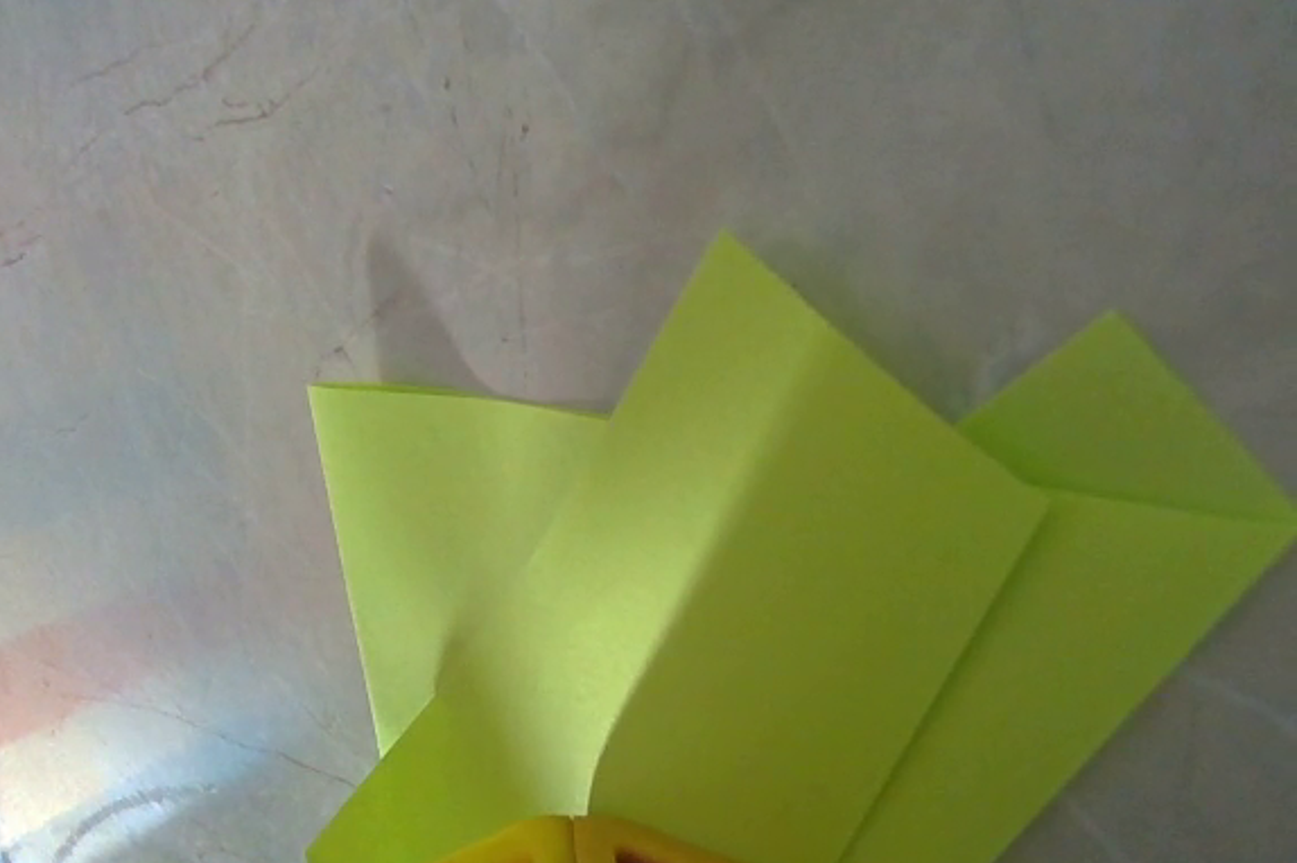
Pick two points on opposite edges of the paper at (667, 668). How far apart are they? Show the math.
Real size ≈ 3.5 cm
Opposite edges: (521, 571), (868, 803)
Apparent size = √((868 - 521)² + (803 - 571)²) = 417 px
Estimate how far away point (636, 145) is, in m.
0.06
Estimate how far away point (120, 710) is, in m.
0.18
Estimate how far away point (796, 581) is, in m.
0.06
